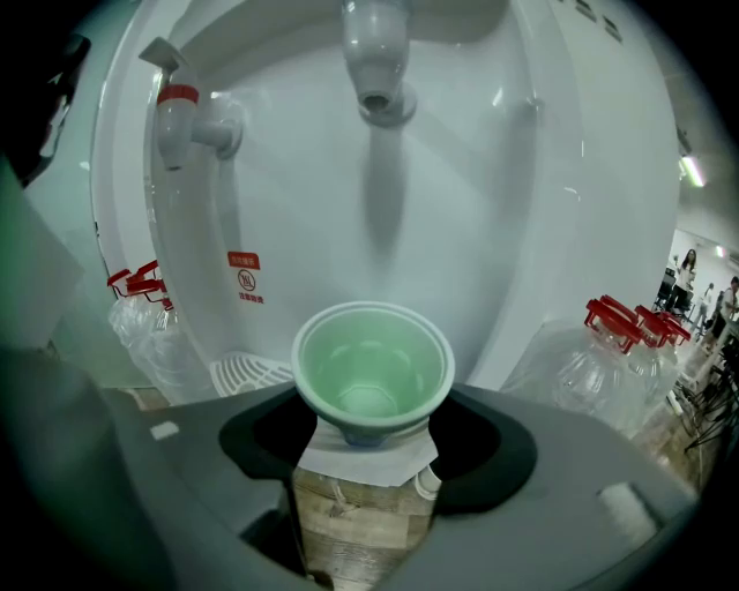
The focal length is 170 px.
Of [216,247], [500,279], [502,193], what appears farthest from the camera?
[216,247]

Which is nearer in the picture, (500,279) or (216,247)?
(500,279)

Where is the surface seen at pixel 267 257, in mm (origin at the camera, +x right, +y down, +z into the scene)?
(-74, -26, 115)

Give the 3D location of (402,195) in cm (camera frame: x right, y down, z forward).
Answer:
(1.8, -5.3, 8.6)

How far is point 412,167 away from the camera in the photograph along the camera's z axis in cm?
7.8

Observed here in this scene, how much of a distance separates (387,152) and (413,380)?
12.4 centimetres

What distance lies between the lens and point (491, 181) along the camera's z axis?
74 mm

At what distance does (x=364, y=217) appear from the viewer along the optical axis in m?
0.095

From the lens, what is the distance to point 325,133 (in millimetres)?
75

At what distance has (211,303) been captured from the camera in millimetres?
139

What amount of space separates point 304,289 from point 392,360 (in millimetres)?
78

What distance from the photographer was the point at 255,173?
8.9cm

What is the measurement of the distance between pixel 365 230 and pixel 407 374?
8.7 centimetres

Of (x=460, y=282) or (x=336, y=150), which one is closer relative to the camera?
(x=336, y=150)

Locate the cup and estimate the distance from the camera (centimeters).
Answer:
(370, 367), 9.9 centimeters

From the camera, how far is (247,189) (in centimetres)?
9.5

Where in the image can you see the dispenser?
[553,231]

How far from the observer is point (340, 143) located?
0.077 metres

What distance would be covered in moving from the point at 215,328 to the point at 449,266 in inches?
8.89

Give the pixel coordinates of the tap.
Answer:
(379, 68)
